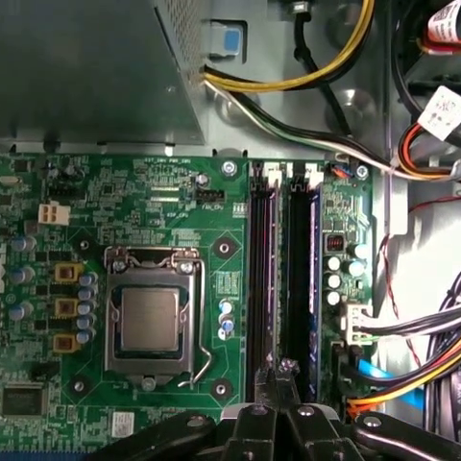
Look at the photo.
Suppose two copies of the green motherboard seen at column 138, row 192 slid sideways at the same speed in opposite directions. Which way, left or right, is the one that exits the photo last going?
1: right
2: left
1
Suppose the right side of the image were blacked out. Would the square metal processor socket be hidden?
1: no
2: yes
1
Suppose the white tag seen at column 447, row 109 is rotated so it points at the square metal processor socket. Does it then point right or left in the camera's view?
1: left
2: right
1
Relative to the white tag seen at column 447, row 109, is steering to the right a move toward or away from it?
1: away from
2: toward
2
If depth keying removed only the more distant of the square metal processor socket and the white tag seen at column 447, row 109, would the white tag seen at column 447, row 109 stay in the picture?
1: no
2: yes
2
